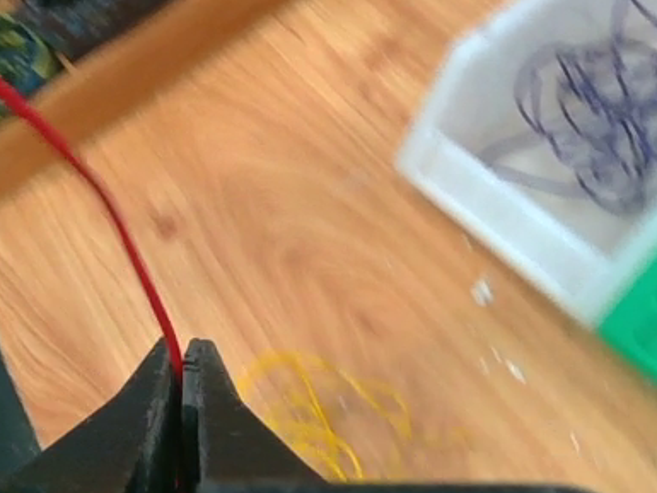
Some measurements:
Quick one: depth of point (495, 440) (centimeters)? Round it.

33 cm

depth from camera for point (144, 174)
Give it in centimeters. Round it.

43 cm

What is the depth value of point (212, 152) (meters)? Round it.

0.43 m

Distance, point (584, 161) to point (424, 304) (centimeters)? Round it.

11 cm

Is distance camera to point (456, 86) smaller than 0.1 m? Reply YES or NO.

NO

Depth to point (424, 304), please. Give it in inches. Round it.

14 in

